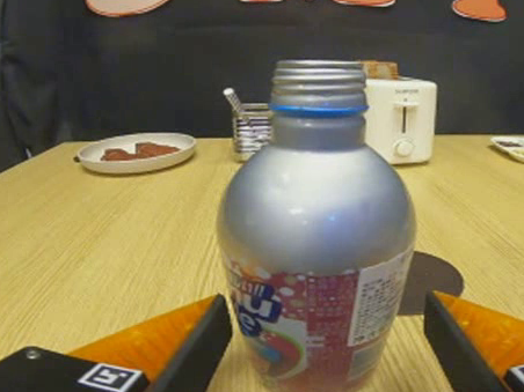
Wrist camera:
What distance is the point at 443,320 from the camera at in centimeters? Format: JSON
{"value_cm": 11.7}
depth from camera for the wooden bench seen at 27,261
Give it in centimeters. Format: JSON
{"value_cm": 29.3}
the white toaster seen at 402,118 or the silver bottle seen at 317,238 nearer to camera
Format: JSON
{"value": "silver bottle"}
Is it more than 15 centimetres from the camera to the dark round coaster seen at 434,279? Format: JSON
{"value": true}
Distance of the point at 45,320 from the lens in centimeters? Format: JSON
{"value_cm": 21.5}
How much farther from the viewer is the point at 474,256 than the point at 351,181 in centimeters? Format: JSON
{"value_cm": 16.2}
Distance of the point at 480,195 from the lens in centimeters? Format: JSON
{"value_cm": 39.5}
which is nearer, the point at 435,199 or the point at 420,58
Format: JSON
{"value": "point at 435,199"}
